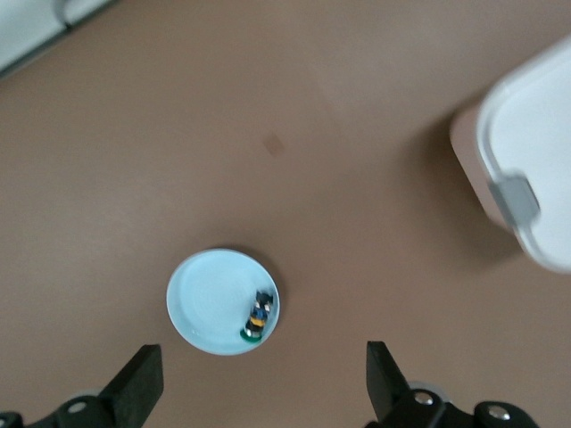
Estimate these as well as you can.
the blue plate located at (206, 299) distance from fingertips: 0.442 meters
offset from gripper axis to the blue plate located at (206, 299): 0.128 meters to the left, 0.111 meters down
